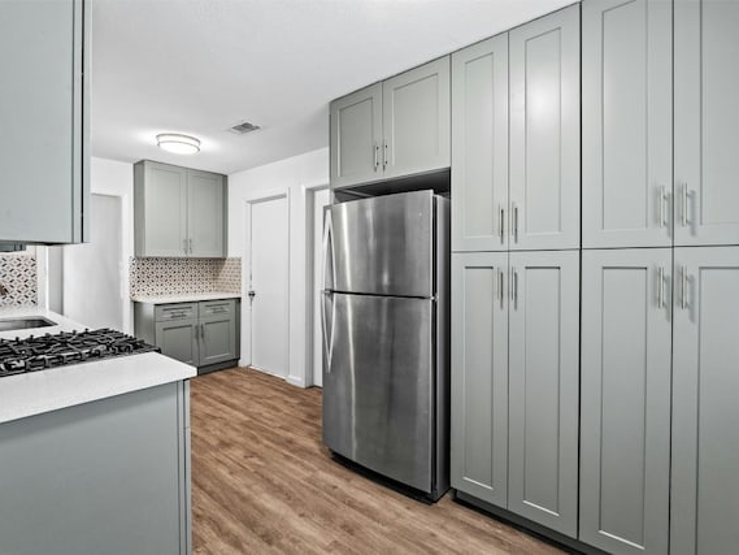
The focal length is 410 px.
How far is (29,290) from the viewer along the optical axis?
3777mm

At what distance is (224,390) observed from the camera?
4.03m

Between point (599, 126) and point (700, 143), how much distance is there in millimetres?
352

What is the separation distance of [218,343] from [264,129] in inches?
102

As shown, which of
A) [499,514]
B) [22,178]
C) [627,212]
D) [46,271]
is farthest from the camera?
[46,271]

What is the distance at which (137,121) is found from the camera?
3.13 m

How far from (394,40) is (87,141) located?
1483mm

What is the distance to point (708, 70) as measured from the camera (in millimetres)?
1462

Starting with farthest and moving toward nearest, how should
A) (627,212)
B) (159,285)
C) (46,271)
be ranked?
1. (159,285)
2. (46,271)
3. (627,212)

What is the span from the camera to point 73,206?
3.74 ft

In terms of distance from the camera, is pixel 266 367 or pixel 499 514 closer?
pixel 499 514

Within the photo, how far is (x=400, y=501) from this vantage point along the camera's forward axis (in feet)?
7.21

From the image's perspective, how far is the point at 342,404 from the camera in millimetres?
2530

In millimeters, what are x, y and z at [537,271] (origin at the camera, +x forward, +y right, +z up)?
(1868, 762, 29)

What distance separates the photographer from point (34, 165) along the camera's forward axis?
1.07 meters

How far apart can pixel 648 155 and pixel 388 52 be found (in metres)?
1.32

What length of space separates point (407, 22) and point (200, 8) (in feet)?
3.01

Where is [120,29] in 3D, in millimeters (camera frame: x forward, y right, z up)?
(1921, -1178, 1171)

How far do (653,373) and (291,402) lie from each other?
2893 millimetres

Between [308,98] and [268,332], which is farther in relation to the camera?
[268,332]

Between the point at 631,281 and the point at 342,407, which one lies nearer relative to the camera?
the point at 631,281

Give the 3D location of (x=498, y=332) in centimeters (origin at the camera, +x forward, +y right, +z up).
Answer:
(199, 62, -27)

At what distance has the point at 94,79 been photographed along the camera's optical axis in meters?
2.46
